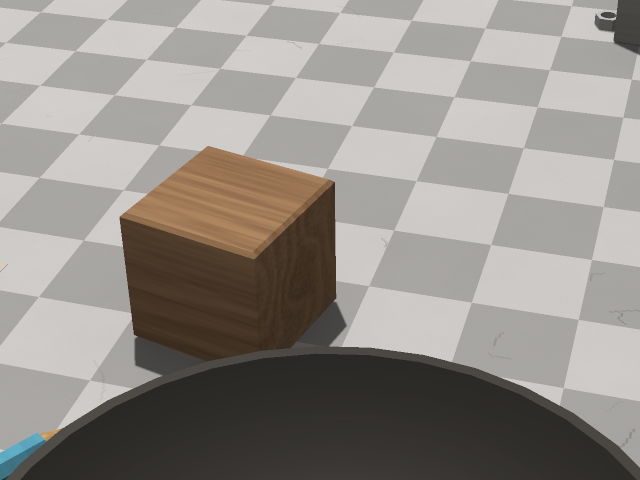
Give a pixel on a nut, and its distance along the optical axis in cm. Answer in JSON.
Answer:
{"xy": [605, 20], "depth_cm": 55.5}

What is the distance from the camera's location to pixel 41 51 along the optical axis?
0.55m

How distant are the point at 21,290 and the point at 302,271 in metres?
0.10

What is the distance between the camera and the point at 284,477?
322mm

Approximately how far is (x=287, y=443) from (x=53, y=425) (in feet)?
0.24

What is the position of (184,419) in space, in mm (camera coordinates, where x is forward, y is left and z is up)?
(320, 33, -44)

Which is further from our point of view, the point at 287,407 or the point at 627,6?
the point at 627,6

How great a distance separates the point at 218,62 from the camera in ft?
1.77

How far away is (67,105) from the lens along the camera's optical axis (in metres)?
0.51

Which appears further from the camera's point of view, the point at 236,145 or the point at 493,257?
the point at 236,145

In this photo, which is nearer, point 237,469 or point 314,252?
point 237,469

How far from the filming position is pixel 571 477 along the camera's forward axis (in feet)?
0.99

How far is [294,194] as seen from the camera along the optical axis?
36.9 cm

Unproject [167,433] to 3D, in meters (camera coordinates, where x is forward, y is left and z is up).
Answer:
(0.318, 0.037, -0.047)

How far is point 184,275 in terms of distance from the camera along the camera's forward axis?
36.2cm

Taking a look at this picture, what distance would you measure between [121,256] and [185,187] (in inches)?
2.34

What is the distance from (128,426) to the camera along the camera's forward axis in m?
0.31

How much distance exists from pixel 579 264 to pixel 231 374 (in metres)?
0.14
